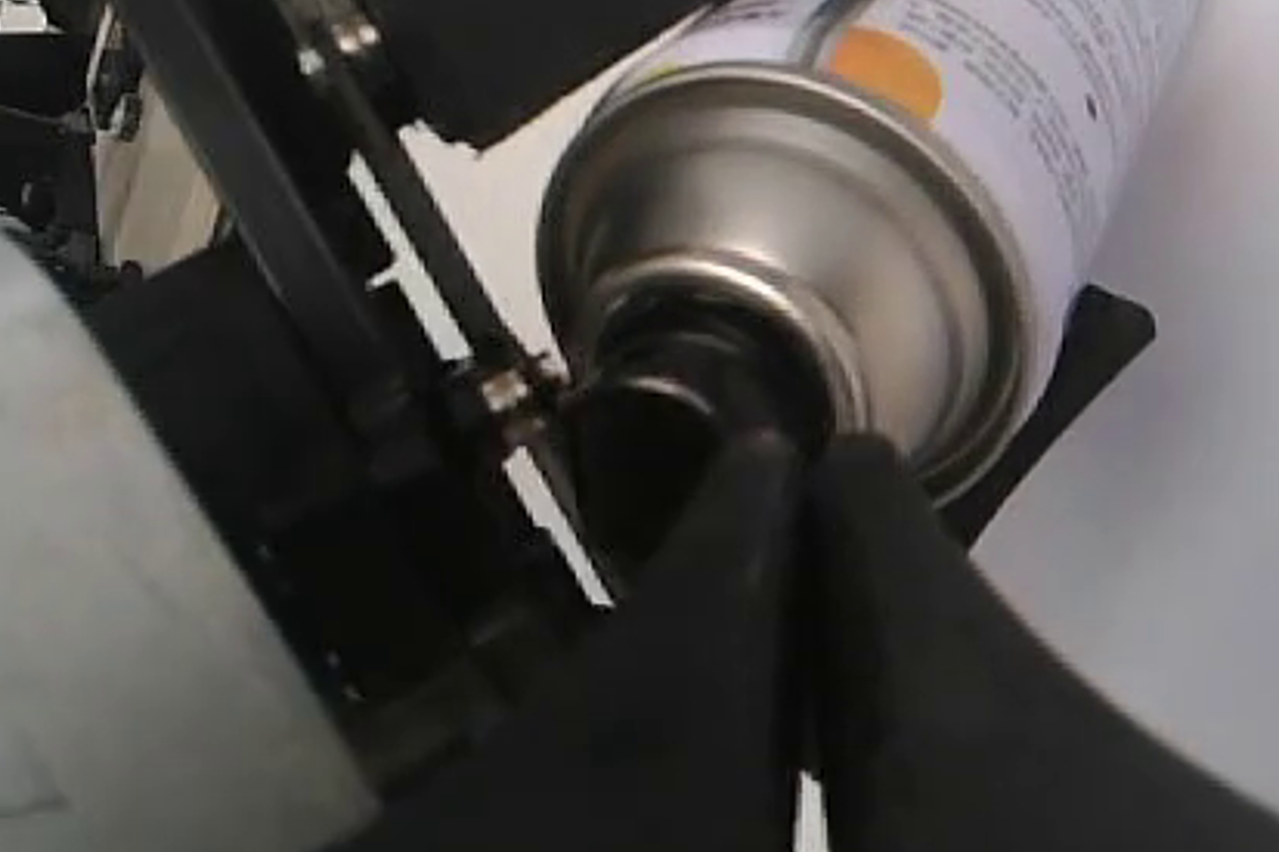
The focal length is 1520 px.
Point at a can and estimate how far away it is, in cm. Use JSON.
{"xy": [871, 156], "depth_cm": 13.8}
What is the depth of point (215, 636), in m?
0.084
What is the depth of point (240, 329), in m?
0.131
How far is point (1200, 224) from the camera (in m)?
0.241
